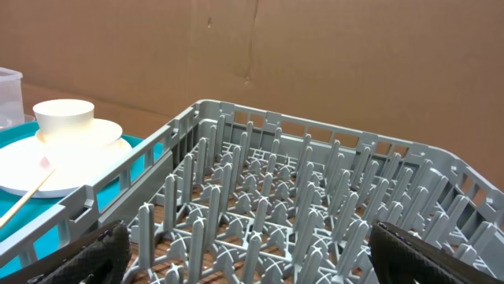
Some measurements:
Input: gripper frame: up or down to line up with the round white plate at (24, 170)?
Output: To aim directly at the round white plate at (24, 170), the end effector must shift, in its own frame, down.
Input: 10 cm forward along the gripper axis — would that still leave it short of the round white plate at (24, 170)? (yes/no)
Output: Yes.
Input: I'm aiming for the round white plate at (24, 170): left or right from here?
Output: From the hand's current position, the round white plate at (24, 170) is to the left.
